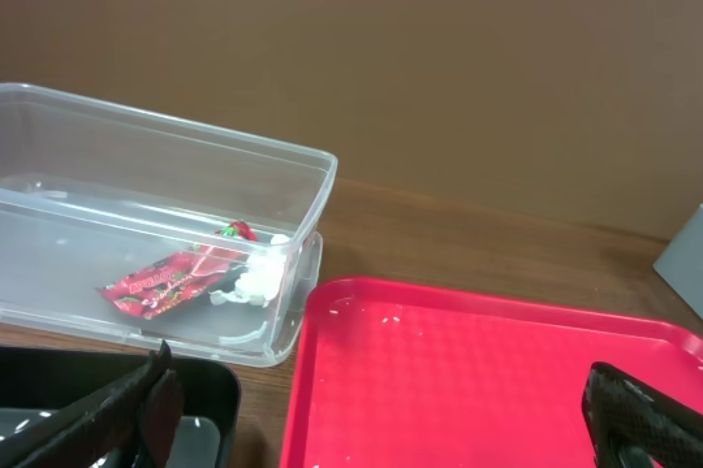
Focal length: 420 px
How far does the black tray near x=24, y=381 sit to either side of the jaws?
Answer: 19.8 cm to the left
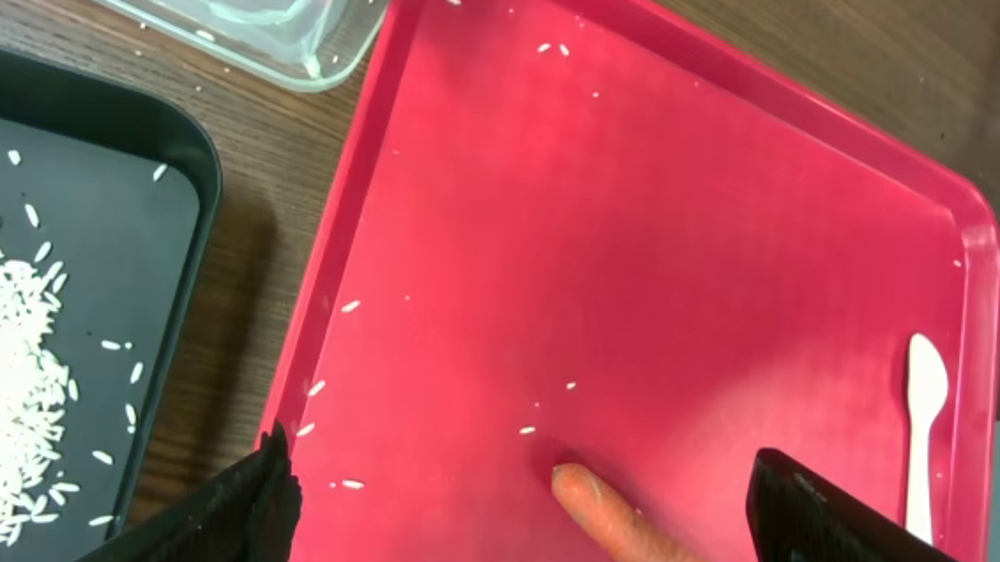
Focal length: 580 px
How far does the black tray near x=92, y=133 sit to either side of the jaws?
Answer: 14.0 cm to the left
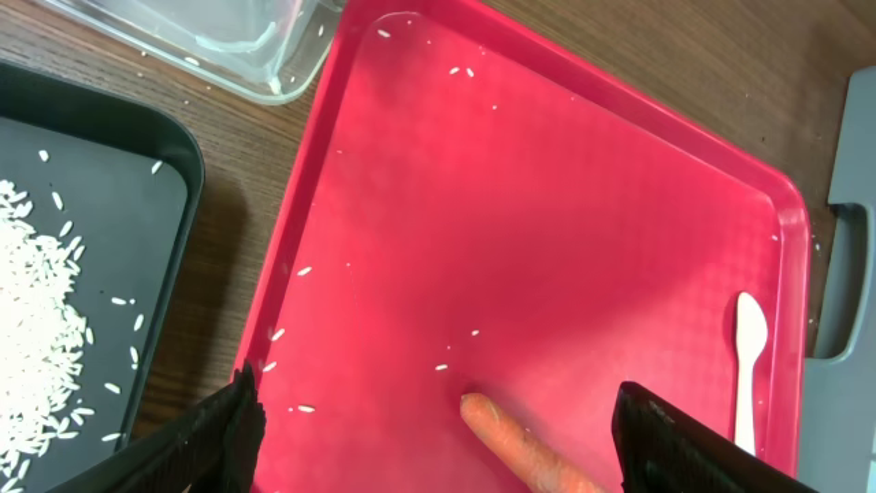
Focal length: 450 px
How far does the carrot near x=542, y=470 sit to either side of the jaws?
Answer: 5.7 cm to the right
